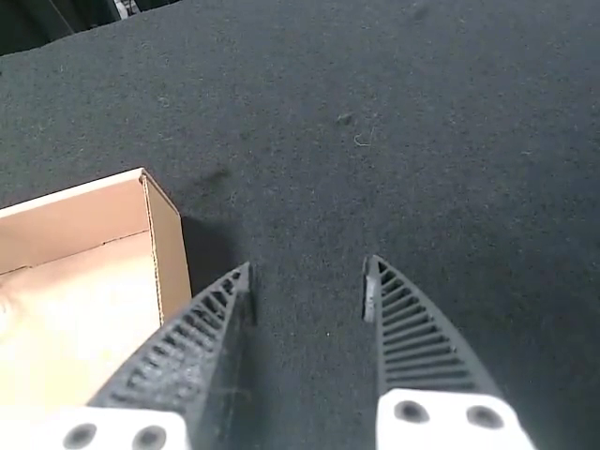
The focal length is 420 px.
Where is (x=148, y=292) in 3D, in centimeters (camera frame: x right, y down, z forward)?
(-8.2, 4.1, 24.0)

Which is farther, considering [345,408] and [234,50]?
[234,50]

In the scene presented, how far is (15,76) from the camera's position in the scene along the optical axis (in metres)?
0.352

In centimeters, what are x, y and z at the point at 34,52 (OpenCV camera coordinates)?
(-22.1, -14.1, 36.2)

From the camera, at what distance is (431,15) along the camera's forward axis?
30.4 cm

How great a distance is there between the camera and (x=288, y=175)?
0.262 metres

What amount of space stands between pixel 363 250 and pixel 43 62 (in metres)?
0.311

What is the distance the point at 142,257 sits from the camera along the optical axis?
0.824 ft

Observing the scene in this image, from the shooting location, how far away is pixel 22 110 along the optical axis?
0.331 meters

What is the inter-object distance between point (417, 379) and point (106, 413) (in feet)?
0.199

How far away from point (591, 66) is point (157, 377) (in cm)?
30.3

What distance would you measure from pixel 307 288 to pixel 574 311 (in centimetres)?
12.8

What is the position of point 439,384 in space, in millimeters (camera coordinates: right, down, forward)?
(29, 33, 86)

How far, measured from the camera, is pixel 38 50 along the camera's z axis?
36.3 cm

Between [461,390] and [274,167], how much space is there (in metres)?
0.199

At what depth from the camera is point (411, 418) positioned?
79 millimetres

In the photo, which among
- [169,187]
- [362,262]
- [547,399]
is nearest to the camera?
[547,399]

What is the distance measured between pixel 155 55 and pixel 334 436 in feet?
0.963

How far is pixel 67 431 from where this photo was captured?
7.4 cm

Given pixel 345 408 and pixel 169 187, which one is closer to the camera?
pixel 345 408

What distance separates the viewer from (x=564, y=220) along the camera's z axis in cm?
22.2

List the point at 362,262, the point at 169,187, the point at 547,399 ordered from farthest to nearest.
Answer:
the point at 169,187 → the point at 362,262 → the point at 547,399
